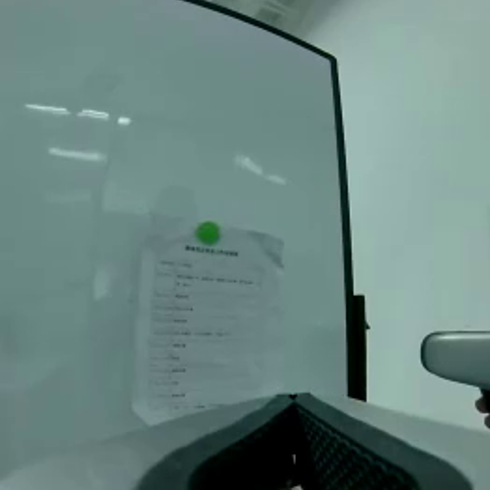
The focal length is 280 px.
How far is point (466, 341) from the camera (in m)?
0.127
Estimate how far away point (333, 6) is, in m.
1.402
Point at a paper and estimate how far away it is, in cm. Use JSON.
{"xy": [206, 322], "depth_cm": 38.1}
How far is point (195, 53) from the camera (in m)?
0.426
